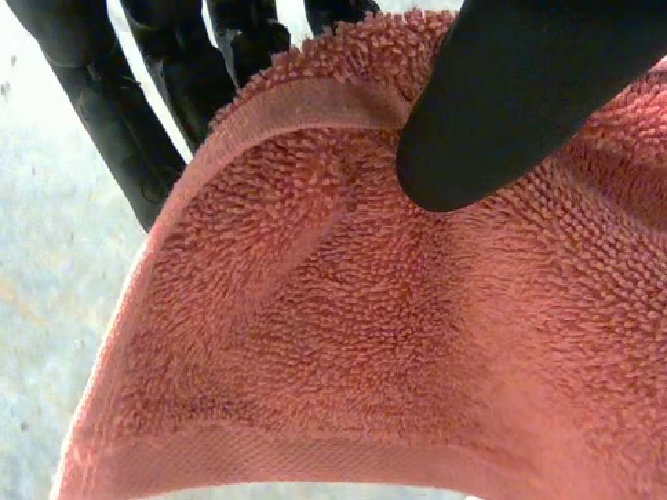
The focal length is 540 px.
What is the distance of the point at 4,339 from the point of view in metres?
0.613

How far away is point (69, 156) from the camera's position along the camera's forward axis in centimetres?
65.3

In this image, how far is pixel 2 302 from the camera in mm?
618

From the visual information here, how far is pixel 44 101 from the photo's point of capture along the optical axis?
656mm

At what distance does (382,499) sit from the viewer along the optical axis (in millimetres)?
671

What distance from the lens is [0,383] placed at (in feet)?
1.990

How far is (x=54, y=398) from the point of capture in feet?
2.020
